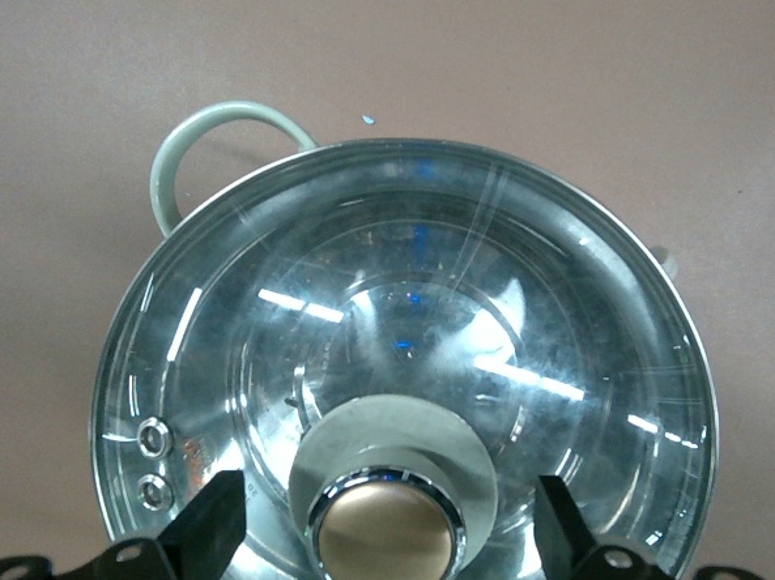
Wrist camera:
**Which direction, right or left, would a robot push the pale loop handle near column 194, row 127 to get it to the copper-coloured knob near column 388, row 538?
a. right
b. left**
a.

**To place the pale loop handle near column 194, row 127 at the lid near column 392, row 306, which direction across the image would it travel, left or right?
a. right
b. left**
a.

**From the camera's point of view, does the lid near column 392, row 306 need to move closer or farther to get to the copper-coloured knob near column 388, row 538?
a. closer
b. farther**
a.

**To reach the lid near column 392, row 306 in this image, which way should the pale loop handle near column 194, row 127 go vertically?
a. down
b. up**
a.

**In this photo, which way must the copper-coloured knob near column 388, row 538 travel vertically to reach the lid near column 392, row 306: up or down?
a. up
b. down**
a.

**After the gripper moves 2cm in its pointing direction, are the fingertips beyond the point level with the pale loop handle near column 194, row 127?
a. Yes
b. No**
b.

